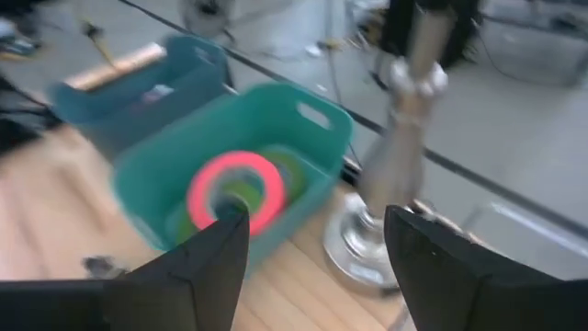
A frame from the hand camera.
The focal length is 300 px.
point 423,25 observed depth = 7.2 inches
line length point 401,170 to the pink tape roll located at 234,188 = 8.9 inches
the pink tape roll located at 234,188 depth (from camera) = 15.7 inches
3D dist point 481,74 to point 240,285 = 100.2 inches
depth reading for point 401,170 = 9.9 inches
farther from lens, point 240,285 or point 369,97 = point 369,97
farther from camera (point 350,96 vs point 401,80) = point 350,96
